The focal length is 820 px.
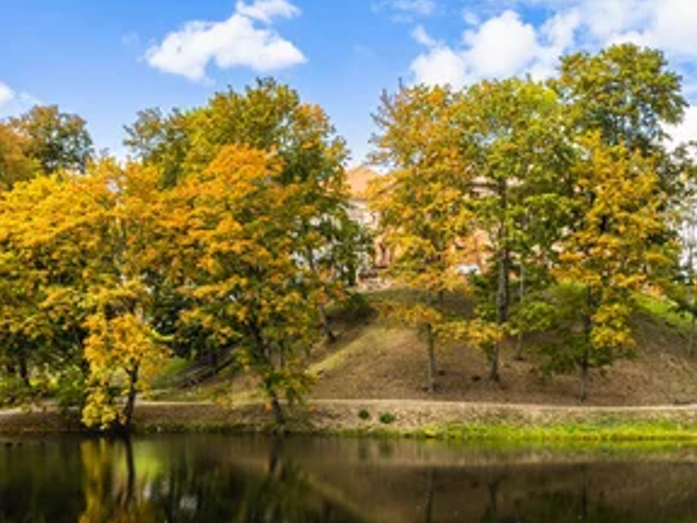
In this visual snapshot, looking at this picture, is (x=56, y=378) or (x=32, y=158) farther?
(x=32, y=158)

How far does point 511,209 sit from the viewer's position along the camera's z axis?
37514mm

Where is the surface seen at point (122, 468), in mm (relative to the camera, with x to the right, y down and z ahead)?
(-6448, 5893, 22965)

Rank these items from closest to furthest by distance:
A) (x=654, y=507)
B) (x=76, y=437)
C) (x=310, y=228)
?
(x=654, y=507), (x=76, y=437), (x=310, y=228)

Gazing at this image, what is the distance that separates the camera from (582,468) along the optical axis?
2395 centimetres

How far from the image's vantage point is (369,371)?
131 ft

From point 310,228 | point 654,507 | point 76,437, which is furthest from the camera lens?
point 310,228

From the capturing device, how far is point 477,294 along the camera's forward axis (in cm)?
4257

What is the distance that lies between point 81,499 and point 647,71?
35602 mm

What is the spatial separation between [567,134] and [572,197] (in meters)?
3.41

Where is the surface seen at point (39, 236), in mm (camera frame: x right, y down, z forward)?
(-12301, -962, 33145)

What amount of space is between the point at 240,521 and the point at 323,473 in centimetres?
737

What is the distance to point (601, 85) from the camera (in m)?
42.7

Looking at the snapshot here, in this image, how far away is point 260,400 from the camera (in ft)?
123

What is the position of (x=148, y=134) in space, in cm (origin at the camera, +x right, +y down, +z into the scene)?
(-1218, -765, 5131)

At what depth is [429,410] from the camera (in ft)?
113

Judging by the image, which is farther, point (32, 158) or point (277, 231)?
point (32, 158)

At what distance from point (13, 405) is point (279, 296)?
42.6 feet

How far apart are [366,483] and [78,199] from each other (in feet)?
62.6

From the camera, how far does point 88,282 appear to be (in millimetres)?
33687

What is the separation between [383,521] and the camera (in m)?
15.7

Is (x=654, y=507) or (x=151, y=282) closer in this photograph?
(x=654, y=507)

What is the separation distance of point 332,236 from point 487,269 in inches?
315
